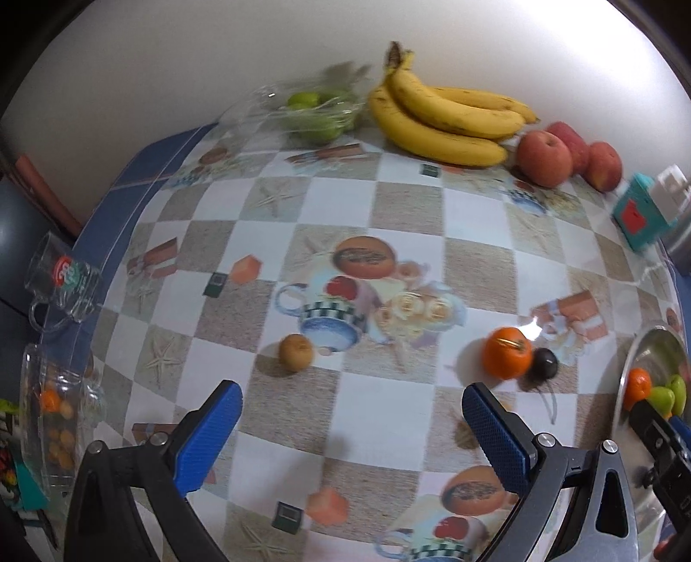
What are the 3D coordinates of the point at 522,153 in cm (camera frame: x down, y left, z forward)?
(-17.1, -19.5, 21.6)

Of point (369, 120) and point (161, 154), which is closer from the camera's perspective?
point (369, 120)

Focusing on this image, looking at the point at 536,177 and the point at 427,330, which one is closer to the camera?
the point at 427,330

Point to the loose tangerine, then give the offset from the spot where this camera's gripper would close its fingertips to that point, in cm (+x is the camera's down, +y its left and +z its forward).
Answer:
[507, 352], offset (-0.5, -9.9, 1.3)

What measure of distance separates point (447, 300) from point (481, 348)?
4.4cm

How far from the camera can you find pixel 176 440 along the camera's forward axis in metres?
0.06

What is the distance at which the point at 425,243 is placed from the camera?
0.687 ft

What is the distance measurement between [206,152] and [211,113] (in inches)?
5.15

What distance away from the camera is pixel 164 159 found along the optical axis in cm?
33.7

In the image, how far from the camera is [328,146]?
11.01 inches

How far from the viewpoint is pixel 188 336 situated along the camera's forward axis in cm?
19.9

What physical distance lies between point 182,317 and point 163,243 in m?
0.11

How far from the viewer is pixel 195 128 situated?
14.65 inches

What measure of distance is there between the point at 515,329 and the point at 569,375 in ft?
0.26

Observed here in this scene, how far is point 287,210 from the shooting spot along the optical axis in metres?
0.24

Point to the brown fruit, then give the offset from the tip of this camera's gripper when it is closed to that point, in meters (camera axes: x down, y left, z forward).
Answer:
[296, 352], offset (-0.004, 0.034, 0.034)

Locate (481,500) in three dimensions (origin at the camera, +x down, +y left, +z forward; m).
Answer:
(0.136, -0.092, 0.130)

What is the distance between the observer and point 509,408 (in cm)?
15.4

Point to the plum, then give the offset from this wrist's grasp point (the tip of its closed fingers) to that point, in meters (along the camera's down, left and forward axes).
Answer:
(545, 362), offset (0.006, -0.139, 0.017)

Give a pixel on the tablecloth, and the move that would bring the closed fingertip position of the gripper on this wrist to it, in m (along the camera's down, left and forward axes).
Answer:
(410,208), offset (-0.122, -0.054, 0.094)

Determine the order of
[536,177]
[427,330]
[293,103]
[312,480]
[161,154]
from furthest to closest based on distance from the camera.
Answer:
[161,154], [293,103], [536,177], [427,330], [312,480]
